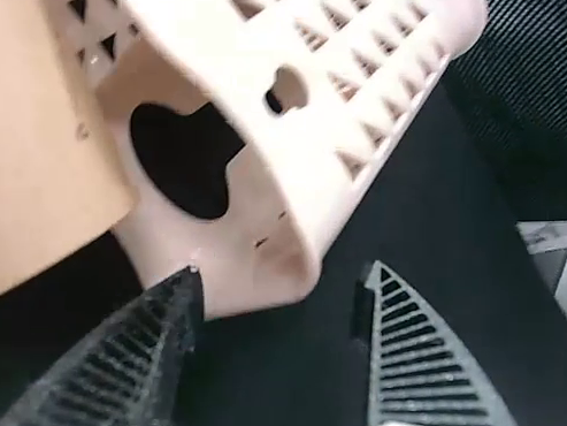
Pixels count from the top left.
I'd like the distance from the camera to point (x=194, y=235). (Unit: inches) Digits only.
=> 7.3
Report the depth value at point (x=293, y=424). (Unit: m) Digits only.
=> 0.195
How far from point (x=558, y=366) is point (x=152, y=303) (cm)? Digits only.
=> 28.7
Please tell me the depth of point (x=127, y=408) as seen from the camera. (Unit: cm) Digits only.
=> 8.8
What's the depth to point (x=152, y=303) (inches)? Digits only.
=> 4.6
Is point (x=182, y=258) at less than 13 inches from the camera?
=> yep
